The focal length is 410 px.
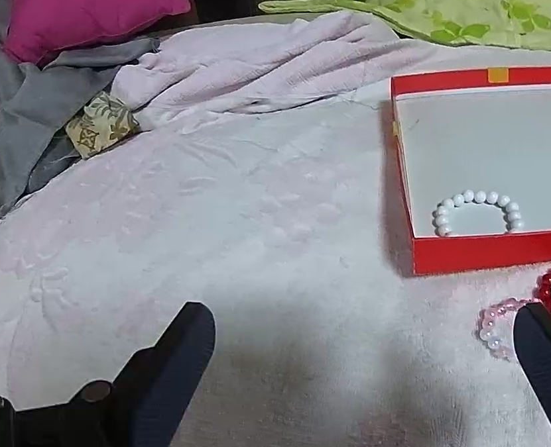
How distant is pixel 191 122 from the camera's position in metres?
0.56

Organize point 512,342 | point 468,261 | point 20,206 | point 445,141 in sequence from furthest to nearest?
point 20,206, point 445,141, point 468,261, point 512,342

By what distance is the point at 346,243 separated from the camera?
0.29 m

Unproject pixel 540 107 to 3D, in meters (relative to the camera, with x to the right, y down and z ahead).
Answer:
(0.274, -0.122, 0.350)

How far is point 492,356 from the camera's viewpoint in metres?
0.19

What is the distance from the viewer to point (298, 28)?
1.812 feet

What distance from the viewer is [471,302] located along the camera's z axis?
0.22m

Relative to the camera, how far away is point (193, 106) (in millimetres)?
581

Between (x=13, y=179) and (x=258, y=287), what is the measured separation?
46.9cm

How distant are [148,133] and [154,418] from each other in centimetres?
51.7

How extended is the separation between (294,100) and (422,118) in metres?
0.21

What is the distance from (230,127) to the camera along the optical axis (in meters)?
0.50

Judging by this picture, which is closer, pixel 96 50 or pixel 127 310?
pixel 127 310

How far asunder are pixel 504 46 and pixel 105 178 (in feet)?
2.08

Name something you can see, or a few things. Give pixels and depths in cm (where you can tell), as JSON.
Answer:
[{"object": "red box", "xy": [494, 253], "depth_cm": 22.5}, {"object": "white bracelet", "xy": [478, 210]}]

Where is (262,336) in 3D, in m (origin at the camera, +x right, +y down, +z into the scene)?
(-0.010, 0.069, 0.246)

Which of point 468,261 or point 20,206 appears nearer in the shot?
point 468,261

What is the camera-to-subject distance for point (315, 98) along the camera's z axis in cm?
53.5
